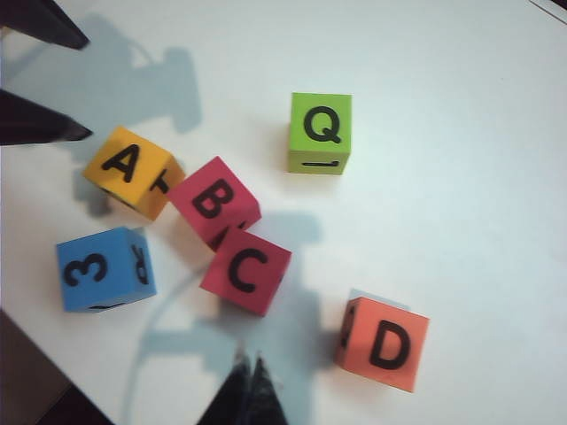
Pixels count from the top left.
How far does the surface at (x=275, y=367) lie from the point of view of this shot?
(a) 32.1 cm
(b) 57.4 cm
a
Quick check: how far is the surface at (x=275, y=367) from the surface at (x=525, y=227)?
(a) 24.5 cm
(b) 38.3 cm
a
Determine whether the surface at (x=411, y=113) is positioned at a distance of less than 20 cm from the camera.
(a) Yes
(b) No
b
